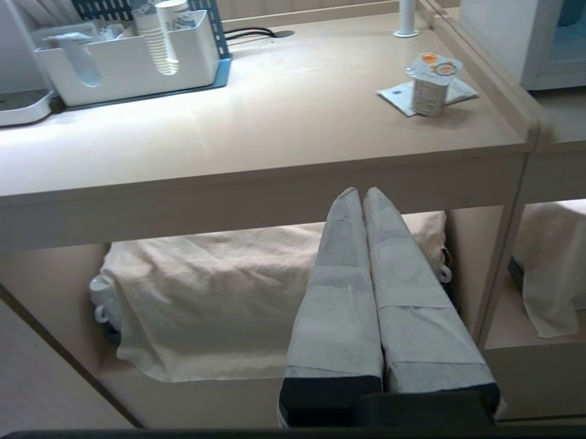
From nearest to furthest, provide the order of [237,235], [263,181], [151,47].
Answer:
[263,181] → [151,47] → [237,235]

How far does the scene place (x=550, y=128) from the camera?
45.9 centimetres

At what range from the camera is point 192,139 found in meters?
0.607

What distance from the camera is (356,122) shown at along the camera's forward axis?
57.4cm

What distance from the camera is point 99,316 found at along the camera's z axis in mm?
871

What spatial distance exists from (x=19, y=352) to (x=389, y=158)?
0.793 m

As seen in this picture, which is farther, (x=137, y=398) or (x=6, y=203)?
(x=137, y=398)

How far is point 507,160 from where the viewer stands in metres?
0.493

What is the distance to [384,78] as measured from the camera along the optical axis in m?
0.681

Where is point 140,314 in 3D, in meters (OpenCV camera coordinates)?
(-0.326, 0.205, 0.888)

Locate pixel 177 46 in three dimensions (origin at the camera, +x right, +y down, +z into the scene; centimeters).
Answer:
(-19.9, -30.2, 71.4)

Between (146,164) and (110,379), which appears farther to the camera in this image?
(110,379)

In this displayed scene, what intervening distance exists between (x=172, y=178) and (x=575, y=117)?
1.762ft

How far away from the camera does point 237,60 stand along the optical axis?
2.855ft

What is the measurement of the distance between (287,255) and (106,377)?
0.491 m

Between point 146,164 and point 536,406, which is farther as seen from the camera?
point 536,406

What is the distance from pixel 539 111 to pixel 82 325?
92.2cm

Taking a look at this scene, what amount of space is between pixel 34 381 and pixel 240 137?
28.58 inches

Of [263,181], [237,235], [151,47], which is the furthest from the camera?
[237,235]

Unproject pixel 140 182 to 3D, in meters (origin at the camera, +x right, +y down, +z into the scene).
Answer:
(-0.196, -0.048, 0.536)

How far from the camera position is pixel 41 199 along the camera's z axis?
56.1 cm

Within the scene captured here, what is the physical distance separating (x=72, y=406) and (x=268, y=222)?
751 millimetres

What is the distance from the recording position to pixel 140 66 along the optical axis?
2.412ft
